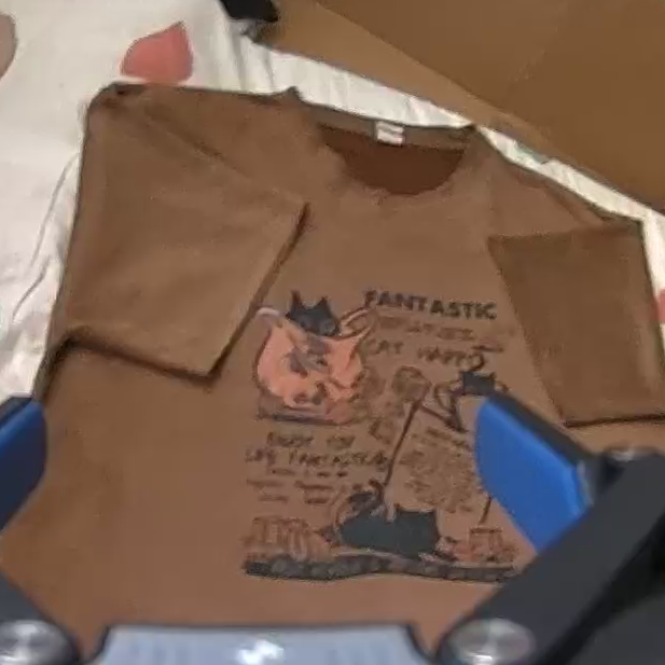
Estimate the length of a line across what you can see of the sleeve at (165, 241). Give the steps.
True size ≈ 16.3 cm
Endpoints: (73, 225), (281, 261)
Apparent size = √((281 − 73)² + (261 − 225)²) = 211 px
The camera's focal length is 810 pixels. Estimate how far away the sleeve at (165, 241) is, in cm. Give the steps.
Depth = focal length × true size / apparent size = 810 × 16.3 / 211 = 62.6 cm
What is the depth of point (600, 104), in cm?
80.3
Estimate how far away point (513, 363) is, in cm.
62.0
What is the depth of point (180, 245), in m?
0.619
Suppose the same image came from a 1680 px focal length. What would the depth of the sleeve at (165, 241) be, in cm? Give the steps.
Depth = focal length × true size / apparent size = 1680 × 16.3 / 211 = 129.8 cm
